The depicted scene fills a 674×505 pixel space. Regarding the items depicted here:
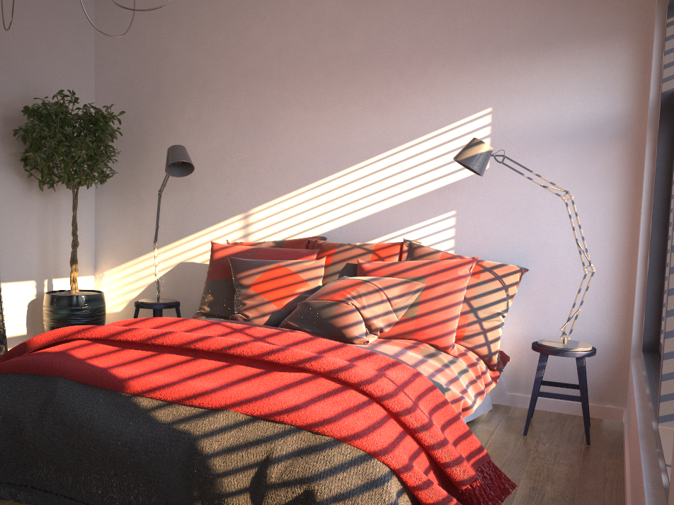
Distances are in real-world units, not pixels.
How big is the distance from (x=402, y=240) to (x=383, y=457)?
7.93 ft

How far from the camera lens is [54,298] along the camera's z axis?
4489 mm

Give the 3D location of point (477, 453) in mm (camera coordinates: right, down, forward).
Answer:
(533, 760, 2348)

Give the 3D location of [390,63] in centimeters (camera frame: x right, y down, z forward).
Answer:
(35, -125, 422)

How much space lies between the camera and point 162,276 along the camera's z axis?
5.05 metres

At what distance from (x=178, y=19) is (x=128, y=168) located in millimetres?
1237

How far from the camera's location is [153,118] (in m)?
5.04

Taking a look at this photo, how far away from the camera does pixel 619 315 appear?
3682 millimetres

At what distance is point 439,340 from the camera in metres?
3.26

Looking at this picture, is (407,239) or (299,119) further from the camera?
(299,119)

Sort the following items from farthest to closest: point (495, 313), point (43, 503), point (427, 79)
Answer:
point (427, 79)
point (495, 313)
point (43, 503)

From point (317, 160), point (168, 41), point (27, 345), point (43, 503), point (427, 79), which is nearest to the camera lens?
point (43, 503)

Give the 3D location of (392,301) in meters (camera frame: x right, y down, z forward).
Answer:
(0.30, 0.26, 3.34)

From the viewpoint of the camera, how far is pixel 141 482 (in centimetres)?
217

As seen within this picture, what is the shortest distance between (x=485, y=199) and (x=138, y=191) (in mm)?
2801

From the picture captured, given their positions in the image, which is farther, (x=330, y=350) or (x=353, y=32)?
(x=353, y=32)

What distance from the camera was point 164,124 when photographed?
499cm

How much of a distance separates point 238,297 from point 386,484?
206 cm

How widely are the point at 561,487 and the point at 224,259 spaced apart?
7.89ft

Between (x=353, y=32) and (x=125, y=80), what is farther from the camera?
(x=125, y=80)

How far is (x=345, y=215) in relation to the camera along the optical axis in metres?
4.38

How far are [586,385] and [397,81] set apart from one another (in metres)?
2.24

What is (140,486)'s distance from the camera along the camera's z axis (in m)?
2.17
